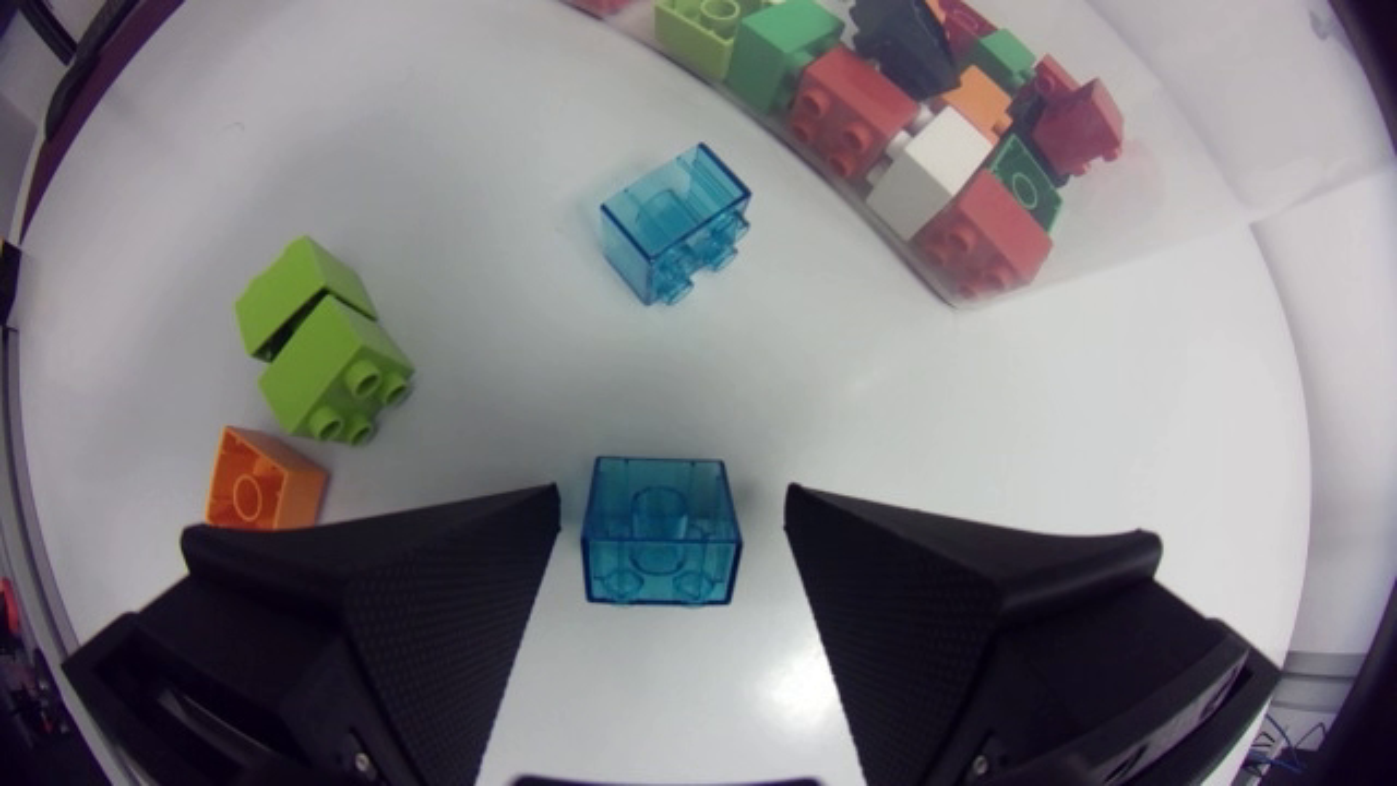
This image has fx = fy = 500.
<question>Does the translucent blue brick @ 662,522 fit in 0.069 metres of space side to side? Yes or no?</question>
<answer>Yes</answer>
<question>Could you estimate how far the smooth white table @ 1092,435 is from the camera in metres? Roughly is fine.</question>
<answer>Approximately 0.14 metres</answer>
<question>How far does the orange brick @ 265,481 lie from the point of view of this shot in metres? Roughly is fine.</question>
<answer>Approximately 0.10 metres</answer>
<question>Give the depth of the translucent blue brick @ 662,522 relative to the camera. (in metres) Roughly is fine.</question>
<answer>Approximately 0.10 metres</answer>
